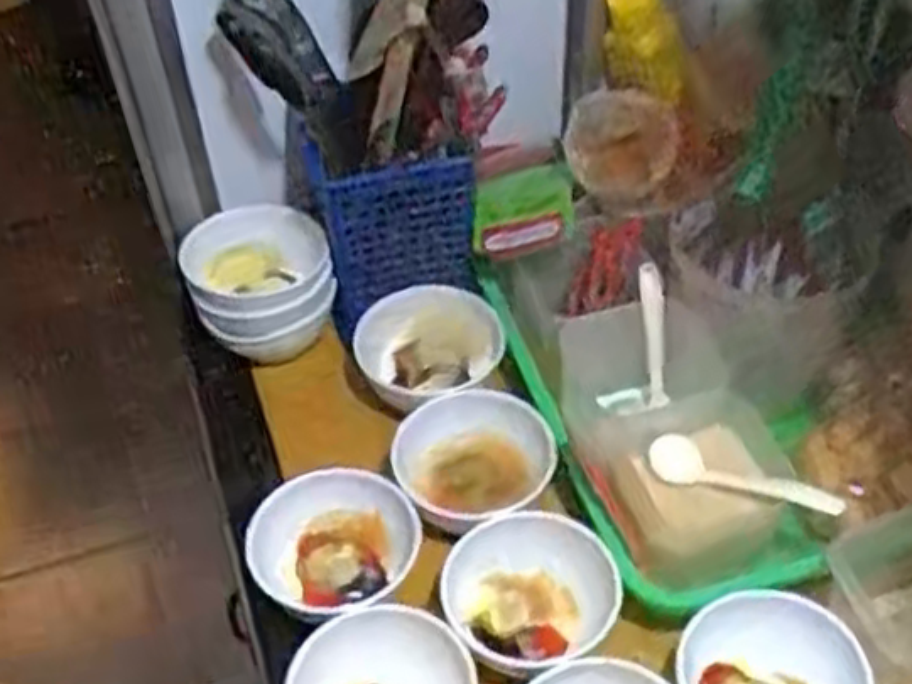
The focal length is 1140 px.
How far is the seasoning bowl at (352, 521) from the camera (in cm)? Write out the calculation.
Edge pixels: (243, 545), (420, 545)
Physical span ≈ 10.0 cm
Span in the image = 420 - 243 = 177 px
Distance from the camera = focal length · physical span / span in the image = 1140 · 10.0 / 177 = 64.4 cm
